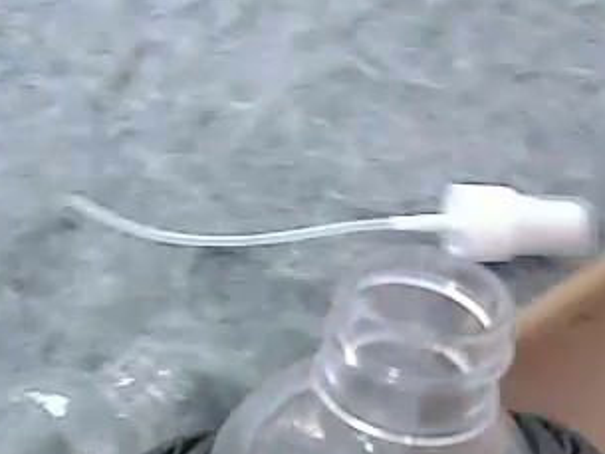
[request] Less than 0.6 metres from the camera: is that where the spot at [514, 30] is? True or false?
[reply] True.
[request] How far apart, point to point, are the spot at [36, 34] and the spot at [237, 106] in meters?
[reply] Approx. 0.064 metres.
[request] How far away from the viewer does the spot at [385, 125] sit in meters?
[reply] Approx. 0.287 metres.
